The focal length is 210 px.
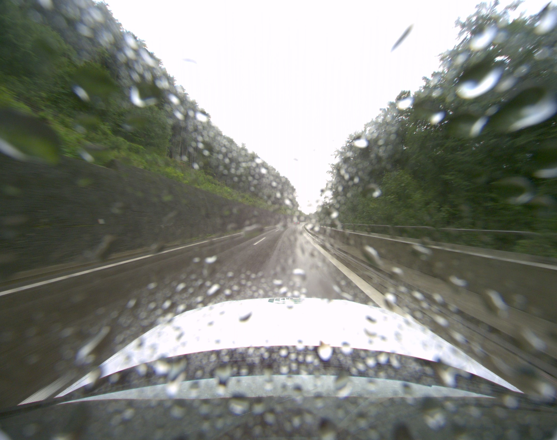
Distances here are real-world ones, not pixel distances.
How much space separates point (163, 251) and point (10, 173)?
583 centimetres

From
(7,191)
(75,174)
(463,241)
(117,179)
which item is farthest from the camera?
(463,241)

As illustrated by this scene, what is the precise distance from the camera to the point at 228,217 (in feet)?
95.2

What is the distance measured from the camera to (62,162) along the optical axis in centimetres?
854

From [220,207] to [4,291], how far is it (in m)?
22.4

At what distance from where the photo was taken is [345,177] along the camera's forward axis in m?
47.3

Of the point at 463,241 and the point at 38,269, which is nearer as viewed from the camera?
the point at 38,269

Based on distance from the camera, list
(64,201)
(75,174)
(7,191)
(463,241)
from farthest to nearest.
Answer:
1. (463,241)
2. (75,174)
3. (64,201)
4. (7,191)

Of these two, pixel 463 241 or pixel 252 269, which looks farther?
pixel 463 241

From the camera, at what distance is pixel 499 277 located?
3.25m

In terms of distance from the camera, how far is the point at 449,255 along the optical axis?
4.22 metres

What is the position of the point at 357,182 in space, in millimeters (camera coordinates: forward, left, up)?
(44056, -15943, 7539)

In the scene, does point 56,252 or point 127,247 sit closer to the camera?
point 56,252

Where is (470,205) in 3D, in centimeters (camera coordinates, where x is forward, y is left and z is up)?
(1442, -1302, 89)

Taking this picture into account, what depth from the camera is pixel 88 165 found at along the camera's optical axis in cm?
969

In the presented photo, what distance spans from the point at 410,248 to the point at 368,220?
43.4ft

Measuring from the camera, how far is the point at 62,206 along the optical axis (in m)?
7.81

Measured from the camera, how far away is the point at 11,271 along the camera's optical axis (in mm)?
5800

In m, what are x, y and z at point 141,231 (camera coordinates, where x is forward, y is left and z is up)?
(11.35, 7.70, -0.67)

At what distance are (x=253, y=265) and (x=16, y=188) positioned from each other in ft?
25.8

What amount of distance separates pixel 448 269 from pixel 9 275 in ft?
36.0

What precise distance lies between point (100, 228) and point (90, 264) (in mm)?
2365

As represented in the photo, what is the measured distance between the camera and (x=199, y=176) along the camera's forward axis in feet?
149
